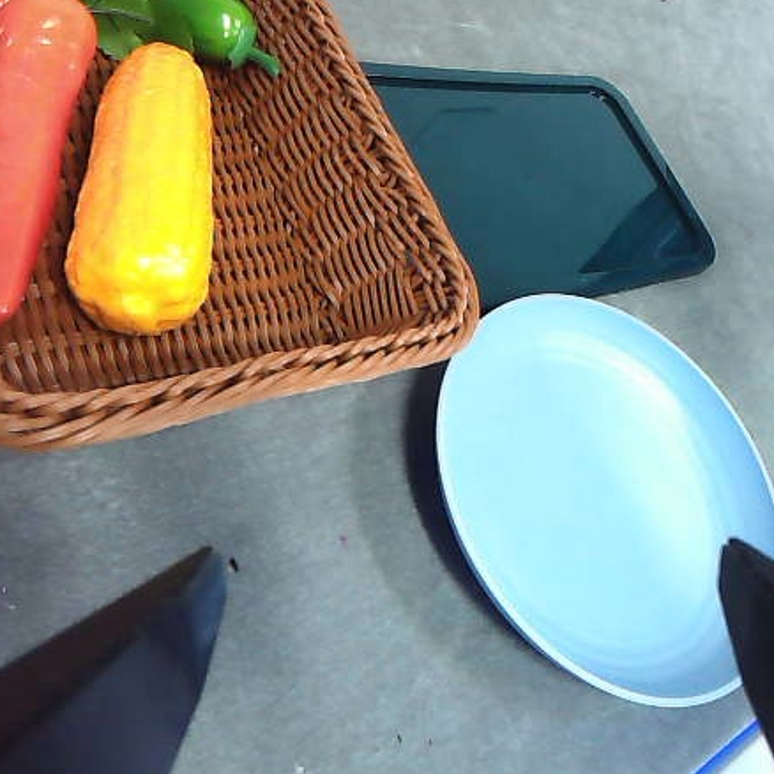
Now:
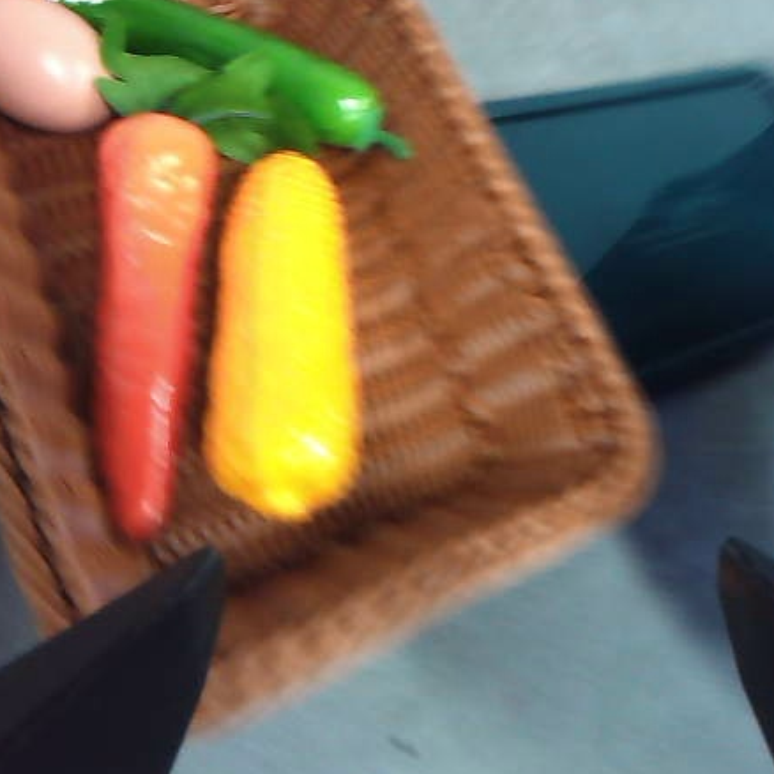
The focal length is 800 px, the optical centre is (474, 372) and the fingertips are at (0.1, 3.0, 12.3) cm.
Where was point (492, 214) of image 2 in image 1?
[349, 120]
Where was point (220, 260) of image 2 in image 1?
[94, 117]
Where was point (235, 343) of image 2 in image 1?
[104, 174]
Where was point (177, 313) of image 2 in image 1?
[49, 150]
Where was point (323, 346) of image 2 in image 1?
[186, 183]
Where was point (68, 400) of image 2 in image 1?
out of view
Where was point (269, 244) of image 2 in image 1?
[142, 99]
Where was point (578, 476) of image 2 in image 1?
[412, 324]
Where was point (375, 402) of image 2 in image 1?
[237, 274]
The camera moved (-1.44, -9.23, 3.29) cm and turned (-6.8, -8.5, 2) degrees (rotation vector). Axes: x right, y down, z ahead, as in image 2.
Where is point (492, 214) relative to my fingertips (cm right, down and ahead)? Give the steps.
Match in image 1: (349, 120)
Lens distortion: small
With the camera's turn undone = (349, 120) rotated by (6.8, 8.5, -2) degrees = (455, 18)
Parallax in y = 18 - 214 = -196 px
Pixels from centre = 18 - 372 = -354 px
Depth = (focal length * move down - pixels from centre * move ahead) / parallax = (800 * (-9.23) - (-354) * 3.29) / (-196) = (-7384 - (-1164.66)) / (-196) = -6219.34 / (-196) = 31.7 cm
Right of the camera = (x - centre x) * depth / focal length = (492 - 474) * 31.7 / 800 = 0.7 cm
Down from the camera = (y - centre y) * depth / focal length = (214 - 372) * 31.7 / 800 = -6.3 cm
Offset = (right, down, depth) - fingertips = (0.7, -6.3, 31.7) - (0.1, 3.0, 12.3) = (0.6, -9.3, 19.4) cm
Between the fingers? no
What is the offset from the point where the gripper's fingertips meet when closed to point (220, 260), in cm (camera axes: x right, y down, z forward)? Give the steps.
Match in image 1: (94, 117)
Lens distortion: small
With the camera's turn undone = (94, 117) rotated by (6.8, 8.5, -2) degrees = (208, 38)
Parallax in y = 38 - 260 = -222 px
Pixels from centre = 38 - 372 = -334 px
Depth = (focal length * move down - pixels from centre * move ahead) / parallax = (800 * (-9.23) - (-334) * 3.29) / (-222) = (-7384 - (-1098.86)) / (-222) = -6285.14 / (-222) = 28.3 cm
Right of the camera = (x - centre x) * depth / focal length = (220 - 474) * 28.3 / 800 = -9.0 cm
Down from the camera = (y - centre y) * depth / focal length = (260 - 372) * 28.3 / 800 = -4.0 cm
Offset = (right, down, depth) - fingertips = (-9.0, -4.0, 28.3) - (0.1, 3.0, 12.3) = (-9.1, -7.0, 16.0) cm
Between the fingers? no
